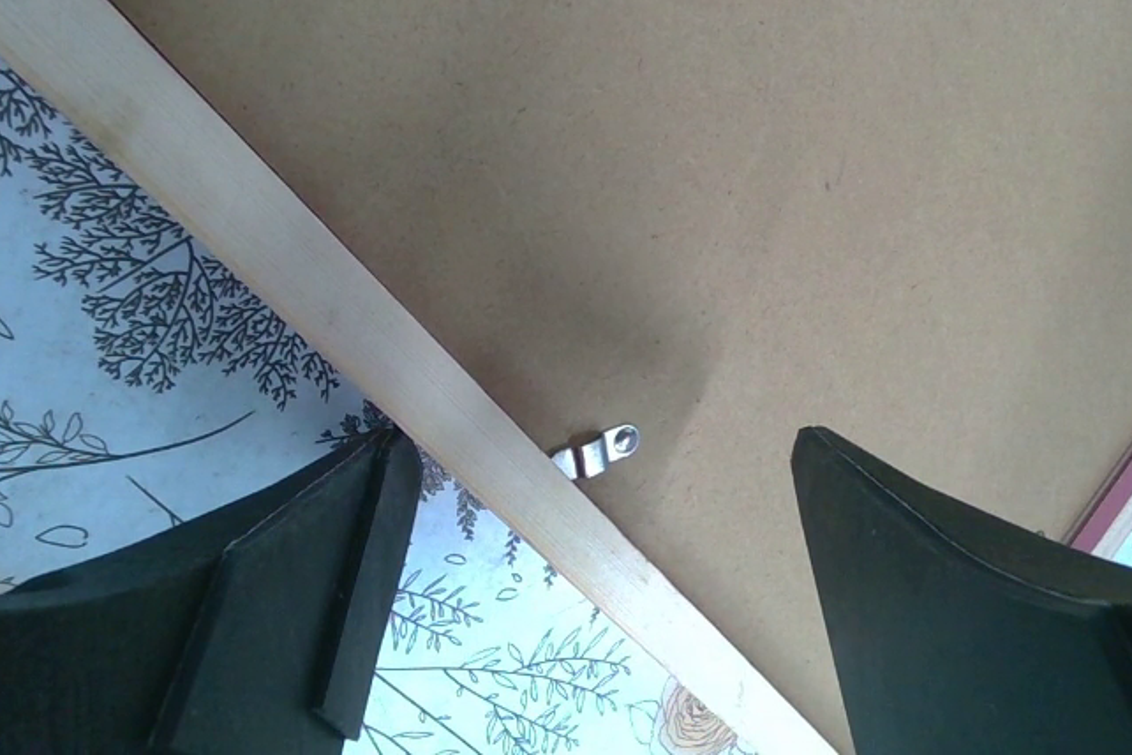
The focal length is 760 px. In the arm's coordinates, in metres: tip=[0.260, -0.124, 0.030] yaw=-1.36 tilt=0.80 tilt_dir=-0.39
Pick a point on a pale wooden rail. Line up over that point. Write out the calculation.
Pale wooden rail: at (302, 286)
Where the gripper would land: (562, 411)
Gap right in the image ≈ -0.051 m
Gap up in the image ≈ 0.032 m
Image right, in the arm's axes = (cos(yaw), sin(yaw)) = (cos(-1.36), sin(-1.36)) = (0.209, -0.978)
Image up, in the arm's axes = (-sin(yaw), cos(yaw)) = (0.978, 0.209)
Move = gap right × image right + gap up × image up = -0.051 × (0.209, -0.978) + 0.032 × (0.978, 0.209) = (0.021, 0.057) m
Goal = tip + move = (0.260, -0.124) + (0.021, 0.057) = (0.281, -0.067) m
Distance to move = √(0.021² + 0.057²) = 0.061 m
Lined up already (within 0.02 m)? 0.061 ≥ 0.02, so no
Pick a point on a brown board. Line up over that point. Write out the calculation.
Brown board: at (744, 173)
Where the gripper would land: (562, 411)
Gap right in the image ≈ 0.047 m
Gap up in the image ≈ 0.049 m
Image right, in the arm's axes = (cos(yaw), sin(yaw)) = (cos(-1.36), sin(-1.36)) = (0.209, -0.978)
Image up, in the arm's axes = (-sin(yaw), cos(yaw)) = (0.978, 0.209)
Move = gap right × image right + gap up × image up = 0.047 × (0.209, -0.978) + 0.049 × (0.978, 0.209) = (0.058, -0.036) m
Goal = tip + move = (0.260, -0.124) + (0.058, -0.036) = (0.318, -0.160) m
Distance to move = √(0.058² + (-0.036)²) = 0.068 m
Lined up already (within 0.02 m)? 0.068 ≥ 0.02, so no
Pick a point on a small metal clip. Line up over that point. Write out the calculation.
Small metal clip: at (598, 454)
Where the gripper would land: (562, 411)
Gap right in the image ≈ 0.008 m
Gap up in the image ≈ -0.011 m
Image right, in the arm's axes = (cos(yaw), sin(yaw)) = (cos(-1.36), sin(-1.36)) = (0.209, -0.978)
Image up, in the arm's axes = (-sin(yaw), cos(yaw)) = (0.978, 0.209)
Move = gap right × image right + gap up × image up = 0.008 × (0.209, -0.978) + (-0.011) × (0.978, 0.209) = (-0.009, -0.010) m
Goal = tip + move = (0.260, -0.124) + (-0.009, -0.010) = (0.251, -0.134) m
Distance to move = √((-0.009)² + (-0.010)²) = 0.013 m
Lined up already (within 0.02 m)? 0.013 < 0.02, so yes
